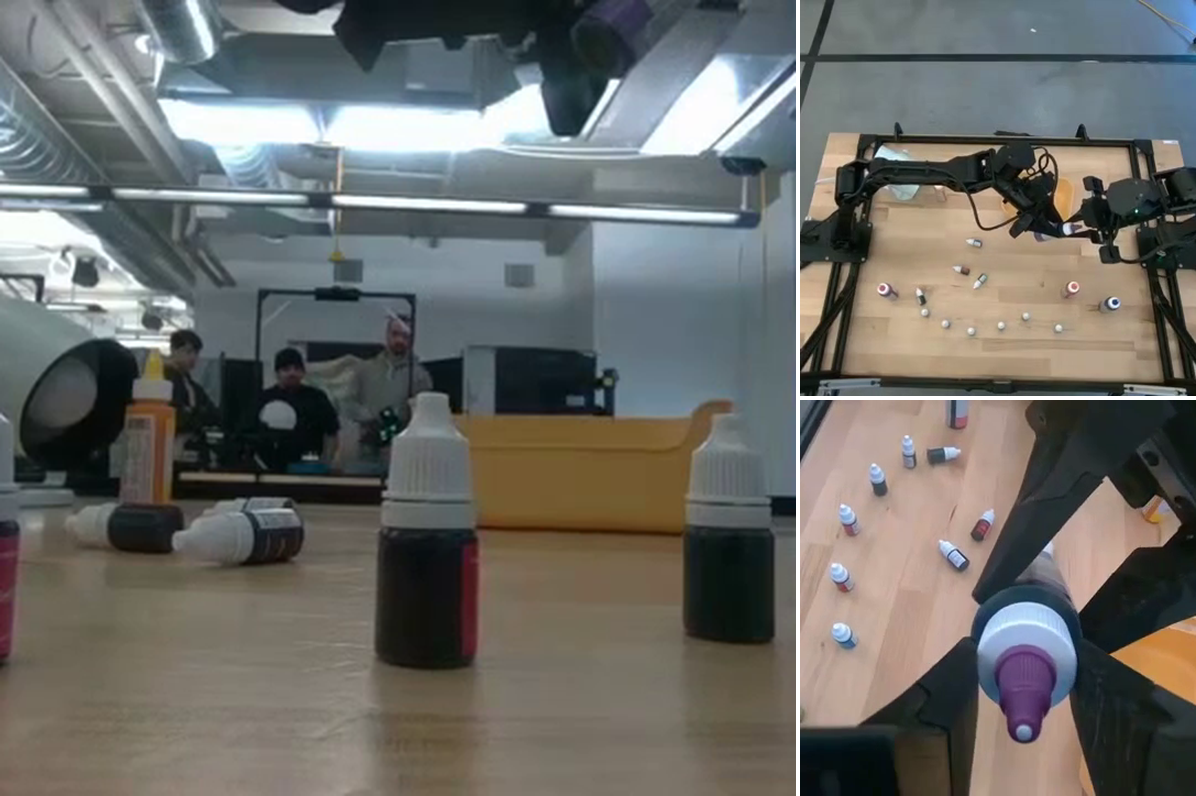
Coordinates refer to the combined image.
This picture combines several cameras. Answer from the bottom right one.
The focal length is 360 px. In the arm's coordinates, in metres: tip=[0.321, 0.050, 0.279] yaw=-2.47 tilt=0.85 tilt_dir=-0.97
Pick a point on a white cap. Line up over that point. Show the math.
White cap: pixel (999, 638)
Spot straight below the gripper: (1015, 657)
Error right in the picture: about -0.007 m
Error up in the picture: about -0.001 m
Picture right, in the arm's axes = (cos(yaw), sin(yaw)) = (cos(-2.47), sin(-2.47)) = (-0.783, -0.622)
Picture up, in the arm's axes = (-sin(yaw), cos(yaw)) = (0.622, -0.783)
Move = error right * picture right + error up * picture up = -0.007 * (-0.783, -0.622) + (-0.001) * (0.622, -0.783) = (0.005, 0.005) m
New position = tip + move = (0.321, 0.050) + (0.005, 0.005) = (0.326, 0.055) m
Distance to move = sqrt(0.005^2 + 0.005^2) = 0.007 m
Lined up before moving (within 0.02 m)? 0.007 < 0.02, so yes
